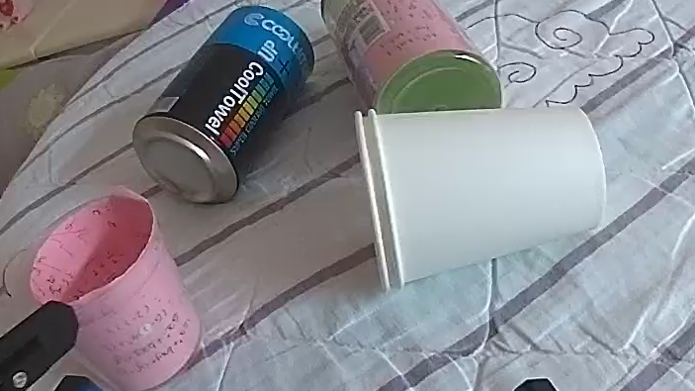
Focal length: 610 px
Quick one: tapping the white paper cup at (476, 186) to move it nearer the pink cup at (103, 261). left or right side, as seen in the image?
right

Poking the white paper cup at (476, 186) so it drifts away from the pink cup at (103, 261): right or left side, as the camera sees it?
left

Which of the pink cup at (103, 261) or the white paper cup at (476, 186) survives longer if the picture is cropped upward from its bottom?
the white paper cup

